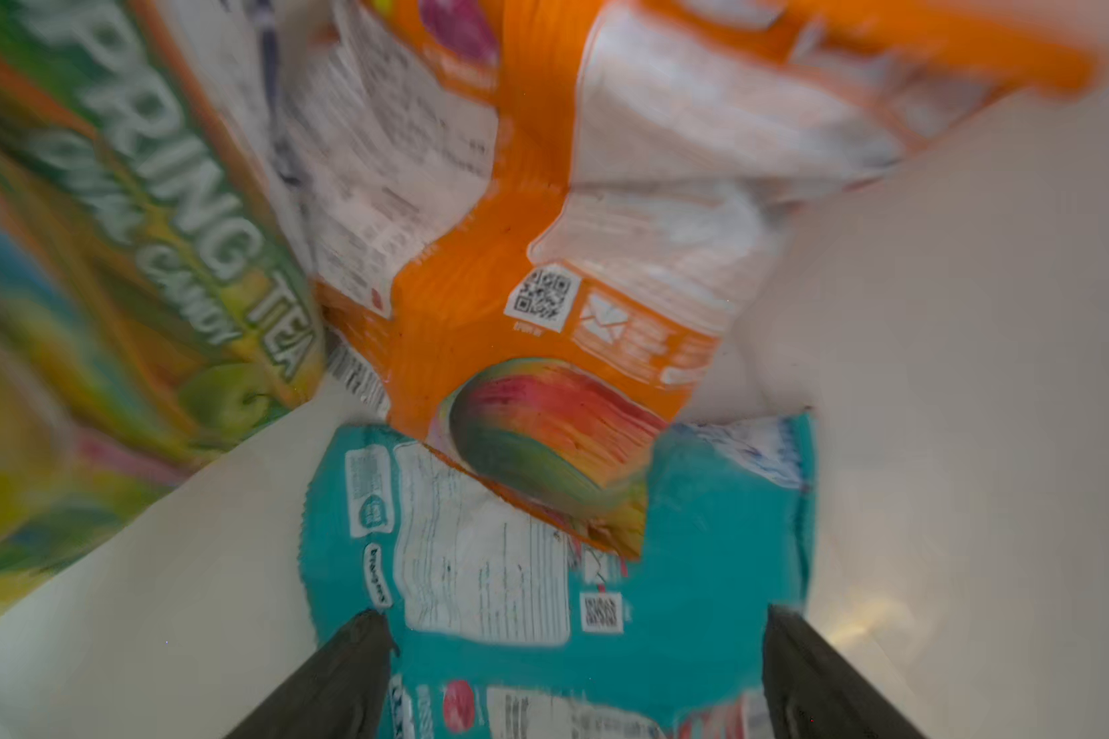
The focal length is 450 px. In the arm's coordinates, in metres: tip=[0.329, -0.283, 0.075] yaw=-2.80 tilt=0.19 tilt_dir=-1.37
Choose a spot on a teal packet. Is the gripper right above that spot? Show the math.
Teal packet: pixel (691, 590)
Going straight down, the gripper lands at: (565, 532)
Error right in the picture ≈ 0.036 m
Error up in the picture ≈ -0.014 m
Picture right, in the arm's axes = (cos(yaw), sin(yaw)) = (cos(-2.80), sin(-2.80)) = (-0.942, -0.335)
Picture up, in the arm's axes = (-sin(yaw), cos(yaw)) = (0.335, -0.942)
Move = error right × picture right + error up × picture up = 0.036 × (-0.942, -0.335) + (-0.014) × (0.335, -0.942) = (-0.039, 0.001) m
Goal = tip + move = (0.329, -0.283) + (-0.039, 0.001) = (0.290, -0.282) m
Distance to move = √((-0.039)² + 0.001²) = 0.039 m
Lined up (within 0.02 m)? 0.039 ≥ 0.02, so no
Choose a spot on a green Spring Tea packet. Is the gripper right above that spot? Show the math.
Green Spring Tea packet: pixel (130, 242)
Going straight down, the gripper lands at: (565, 532)
Error right in the picture ≈ -0.071 m
Error up in the picture ≈ 0.075 m
Picture right, in the arm's axes = (cos(yaw), sin(yaw)) = (cos(-2.80), sin(-2.80)) = (-0.942, -0.335)
Picture up, in the arm's axes = (-sin(yaw), cos(yaw)) = (0.335, -0.942)
Move = error right × picture right + error up × picture up = -0.071 × (-0.942, -0.335) + 0.075 × (0.335, -0.942) = (0.092, -0.047) m
Goal = tip + move = (0.329, -0.283) + (0.092, -0.047) = (0.421, -0.330) m
Distance to move = √(0.092² + (-0.047)²) = 0.103 m
Lined up (within 0.02 m)? 0.103 ≥ 0.02, so no
